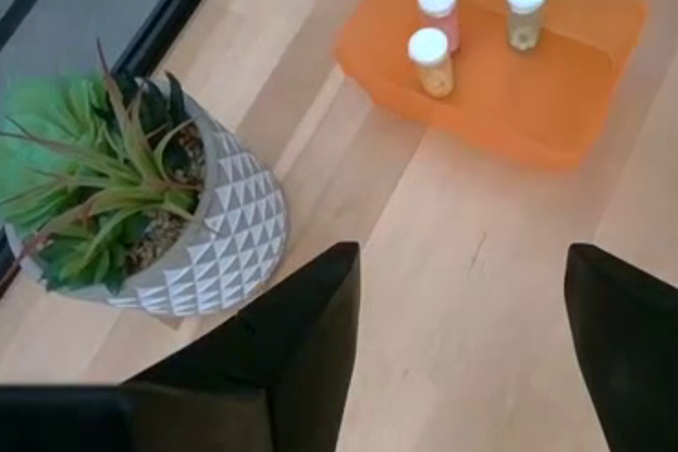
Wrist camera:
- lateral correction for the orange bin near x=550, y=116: right
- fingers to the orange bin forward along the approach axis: 33.2 centimetres
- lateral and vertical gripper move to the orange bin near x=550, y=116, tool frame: right: 9.4 centimetres, down: 5.3 centimetres
